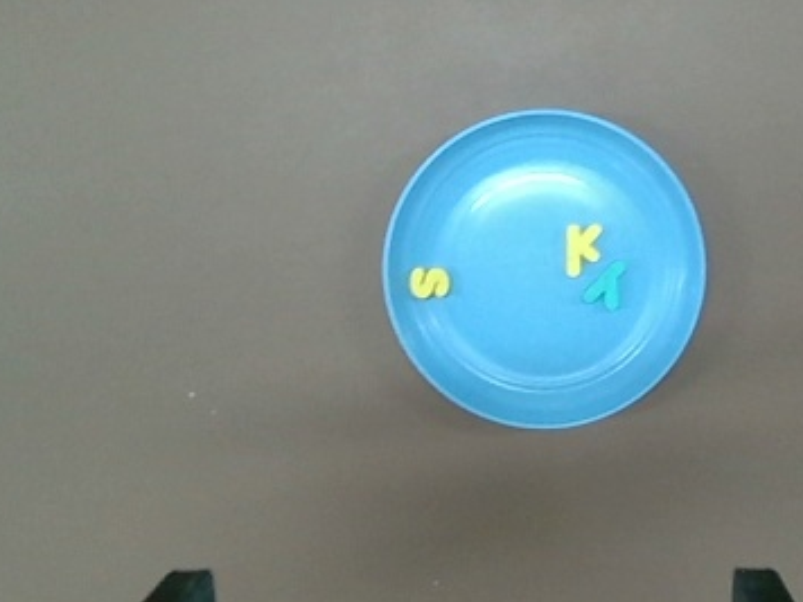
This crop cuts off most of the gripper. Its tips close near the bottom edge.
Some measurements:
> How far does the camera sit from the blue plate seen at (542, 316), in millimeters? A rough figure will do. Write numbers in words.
five hundred fifty-seven millimetres
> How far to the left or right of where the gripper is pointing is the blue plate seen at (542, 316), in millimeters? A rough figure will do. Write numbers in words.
right sixteen millimetres
